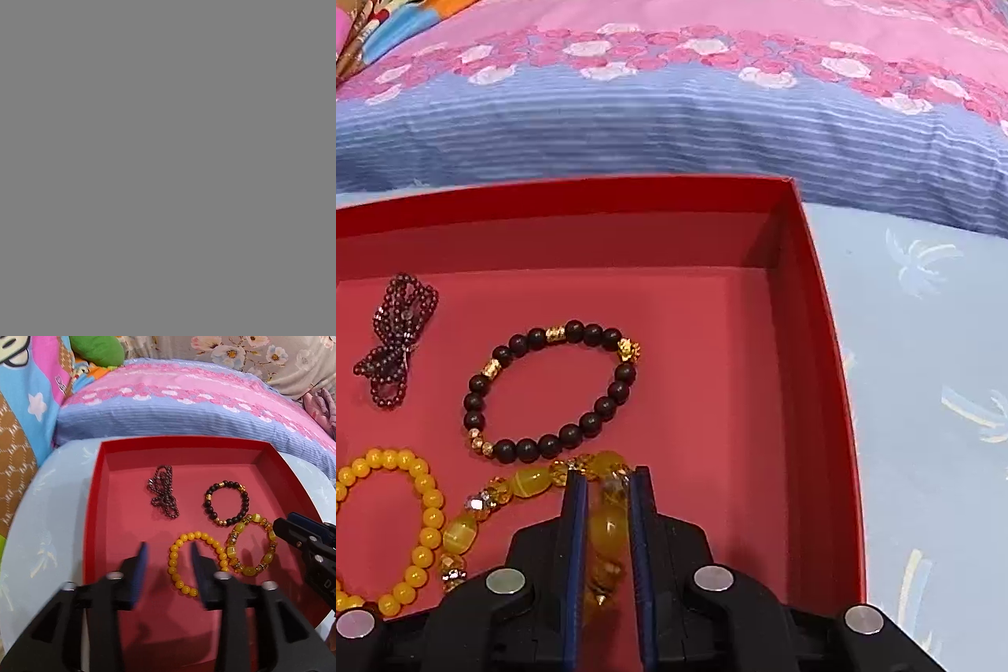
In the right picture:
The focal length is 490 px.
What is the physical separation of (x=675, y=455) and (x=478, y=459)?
0.230ft

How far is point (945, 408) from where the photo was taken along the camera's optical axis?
0.550ft

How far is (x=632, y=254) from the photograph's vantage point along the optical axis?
0.21 m

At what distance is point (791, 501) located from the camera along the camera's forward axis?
0.15 meters

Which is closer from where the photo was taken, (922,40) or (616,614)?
(616,614)

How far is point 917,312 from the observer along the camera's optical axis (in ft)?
0.65

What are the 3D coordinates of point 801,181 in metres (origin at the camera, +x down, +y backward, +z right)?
(-0.092, -0.274, 0.079)

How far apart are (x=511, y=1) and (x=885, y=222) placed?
0.53 m

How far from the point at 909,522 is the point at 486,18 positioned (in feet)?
1.93

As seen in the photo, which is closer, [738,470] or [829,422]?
[829,422]

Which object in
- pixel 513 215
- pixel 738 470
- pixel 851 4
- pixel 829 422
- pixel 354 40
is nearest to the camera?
pixel 829 422

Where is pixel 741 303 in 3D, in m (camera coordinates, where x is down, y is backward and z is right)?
(-0.013, -0.202, 0.029)

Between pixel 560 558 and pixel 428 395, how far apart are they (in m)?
0.12

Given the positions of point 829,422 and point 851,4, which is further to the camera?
point 851,4

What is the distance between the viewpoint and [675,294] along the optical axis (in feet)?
0.68

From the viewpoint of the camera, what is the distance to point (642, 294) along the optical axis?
20.7 centimetres

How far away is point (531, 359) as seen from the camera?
0.616ft

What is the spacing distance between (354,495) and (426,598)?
0.05m

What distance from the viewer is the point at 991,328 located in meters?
0.19

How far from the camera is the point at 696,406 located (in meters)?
0.17

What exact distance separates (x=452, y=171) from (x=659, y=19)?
0.23 metres

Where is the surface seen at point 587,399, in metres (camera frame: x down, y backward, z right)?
(0.023, -0.175, -0.031)

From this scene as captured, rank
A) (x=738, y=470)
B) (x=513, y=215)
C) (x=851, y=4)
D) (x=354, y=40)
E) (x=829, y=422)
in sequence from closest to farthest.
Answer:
(x=829, y=422)
(x=738, y=470)
(x=513, y=215)
(x=354, y=40)
(x=851, y=4)
